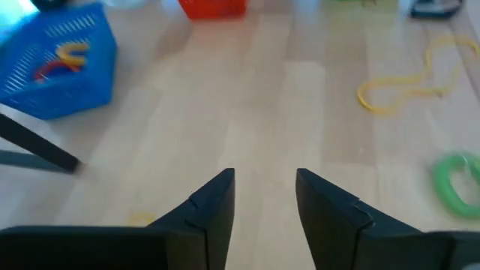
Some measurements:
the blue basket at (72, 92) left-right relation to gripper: left
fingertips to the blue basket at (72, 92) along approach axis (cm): 16.9
